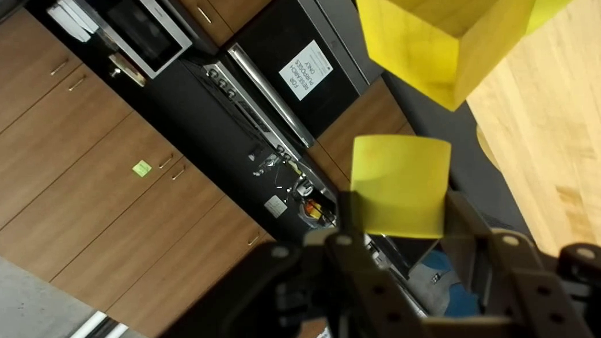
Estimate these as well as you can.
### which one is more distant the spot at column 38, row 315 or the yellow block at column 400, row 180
I'd go with the spot at column 38, row 315.

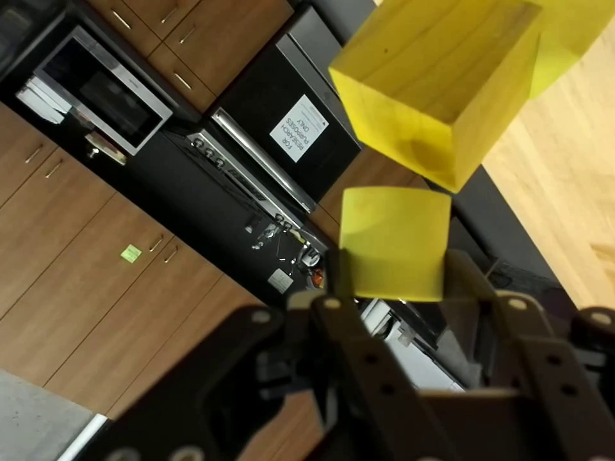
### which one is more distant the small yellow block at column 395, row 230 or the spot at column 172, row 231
I'd go with the spot at column 172, row 231.

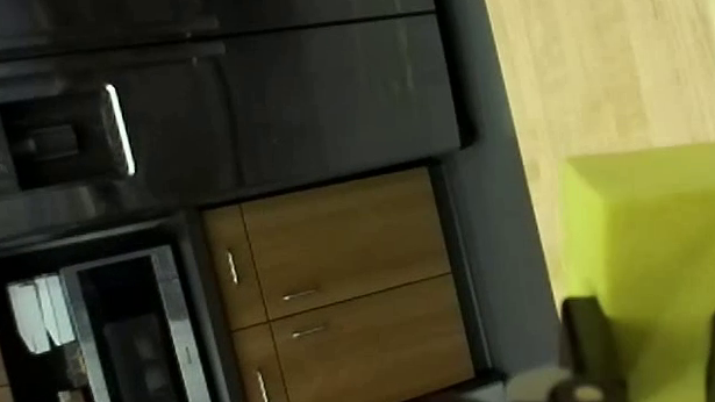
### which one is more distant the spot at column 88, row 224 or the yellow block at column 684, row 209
I'd go with the spot at column 88, row 224.

